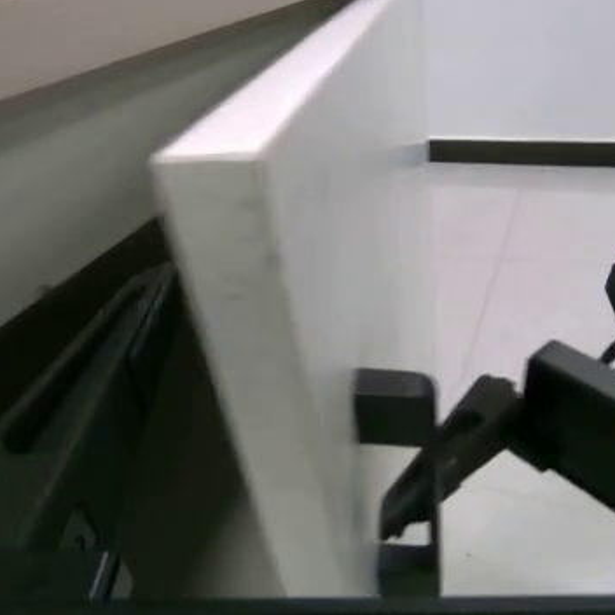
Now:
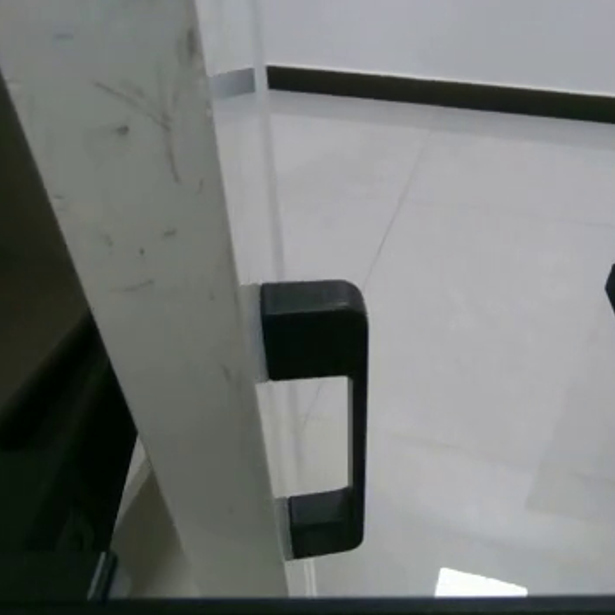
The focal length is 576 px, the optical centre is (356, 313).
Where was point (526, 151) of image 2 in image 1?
out of view
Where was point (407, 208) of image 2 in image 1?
[510, 266]
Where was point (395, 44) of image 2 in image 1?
[481, 111]
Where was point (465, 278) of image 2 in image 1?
[577, 332]
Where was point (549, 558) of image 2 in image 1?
out of view
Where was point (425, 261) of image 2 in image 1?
[534, 317]
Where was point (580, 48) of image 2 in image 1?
out of view
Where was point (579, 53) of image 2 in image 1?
out of view
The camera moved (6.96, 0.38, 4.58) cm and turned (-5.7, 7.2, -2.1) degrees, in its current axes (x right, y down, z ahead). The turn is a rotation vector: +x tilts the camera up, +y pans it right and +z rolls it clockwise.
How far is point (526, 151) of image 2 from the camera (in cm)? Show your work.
Same point in image 1: out of view, so can't triangulate
Estimated depth ~ 139.2 cm
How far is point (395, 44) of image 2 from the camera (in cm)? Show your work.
Same point in image 1: (481, 111)
Lens distortion: small
Corrected for the turn = (481, 111) rotated by (5.7, -7.2, 2.1) degrees = (419, 53)
Parallax in x = 419 - 395 = 24 px
Pixels from centre = 419 - 356 = 63 px
Depth = (focal length * move right - pixels from centre * move ahead) / parallax = (576 * 6.96 - 63 * 4.58) / 24 = (4008.96 - 288.54) / 24 = 3720.42 / 24 = 155.0 cm
